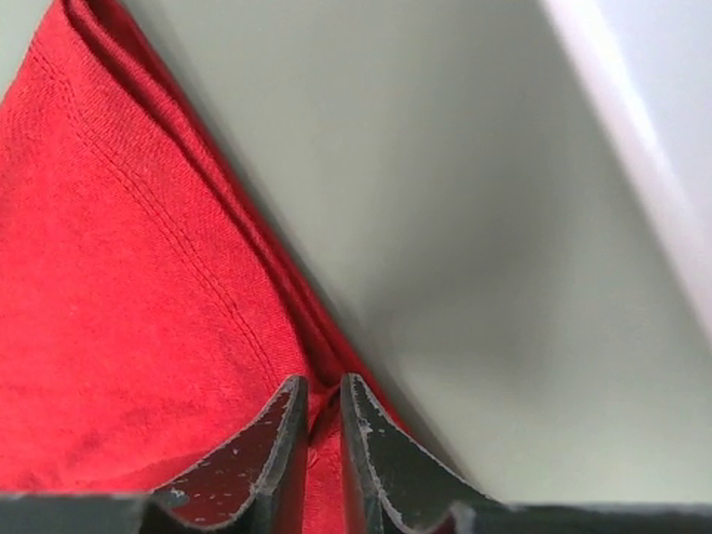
Measure the straight-line distance from the point at x=655, y=296 to the red hem located at x=172, y=210. Report lengths in meters. A rough figure will do. Return JSON. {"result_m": 0.12}
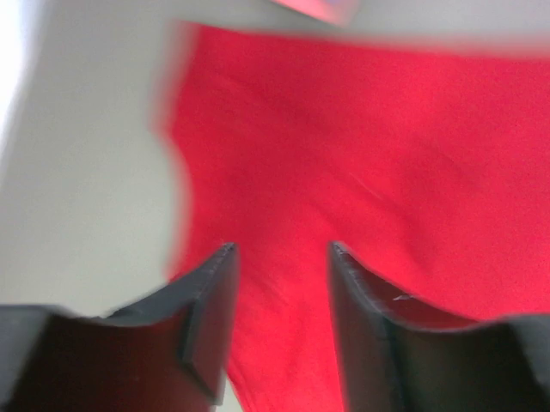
Measure the straight-line distance from the point at x=223, y=194 to the red cloth located at x=387, y=145. Report lengths in meters. A rough figure will do. Return JSON. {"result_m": 0.15}
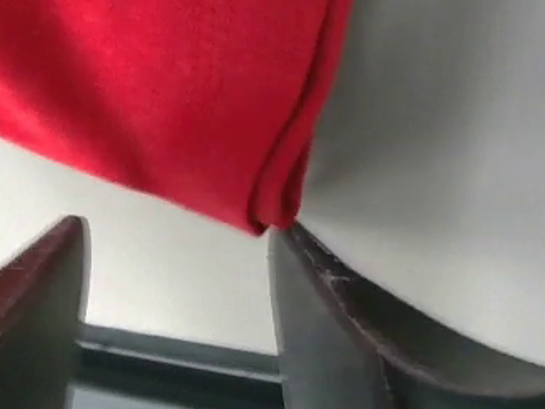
Measure the straight-line distance from the point at x=351, y=205 to the point at x=454, y=340. Report lengths in meters. A rough figure will do. Return JSON. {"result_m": 0.07}
